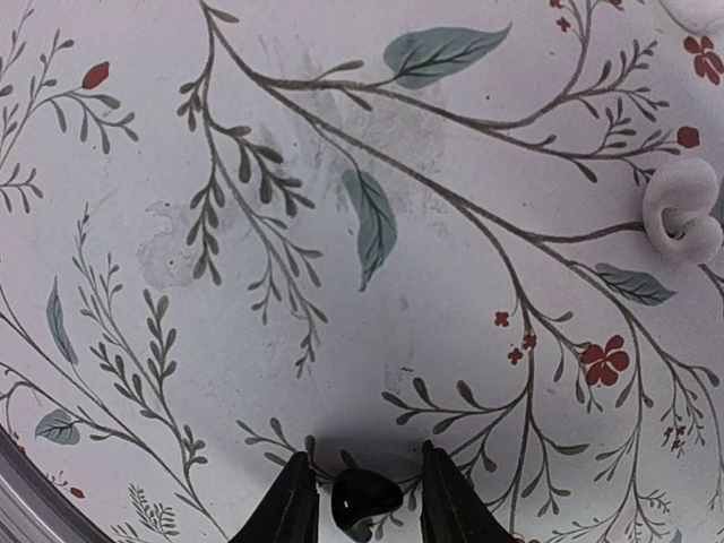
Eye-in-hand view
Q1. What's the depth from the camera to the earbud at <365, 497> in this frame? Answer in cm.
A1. 9.0cm.

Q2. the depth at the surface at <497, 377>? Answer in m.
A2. 0.089m.

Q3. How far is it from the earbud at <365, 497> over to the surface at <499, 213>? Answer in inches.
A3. 3.1in.

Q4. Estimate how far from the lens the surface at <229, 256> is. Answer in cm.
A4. 8.9cm.

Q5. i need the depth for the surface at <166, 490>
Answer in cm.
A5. 10.3cm.

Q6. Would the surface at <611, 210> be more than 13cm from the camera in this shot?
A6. No.

